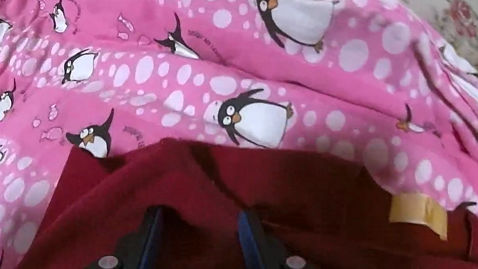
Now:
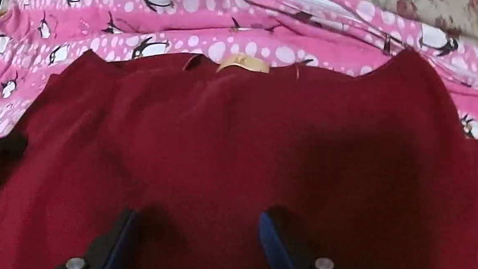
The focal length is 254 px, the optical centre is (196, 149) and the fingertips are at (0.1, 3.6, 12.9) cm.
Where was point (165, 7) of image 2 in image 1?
[304, 46]
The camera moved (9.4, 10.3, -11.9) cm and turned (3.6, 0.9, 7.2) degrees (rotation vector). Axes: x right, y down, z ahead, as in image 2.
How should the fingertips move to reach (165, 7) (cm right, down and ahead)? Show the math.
Same point in image 1: (304, 46)
Lens distortion: too large to triangulate
Estimated depth ≈ 26.3 cm
Right of the camera ≈ -3.7 cm
Down from the camera ≈ -16.6 cm
From the fingertips = (right, down, depth) − fingertips = (-3.7, -16.6, 26.3) − (0.1, 3.6, 12.9) = (-3.8, -20.2, 13.4) cm
Between the fingers? no
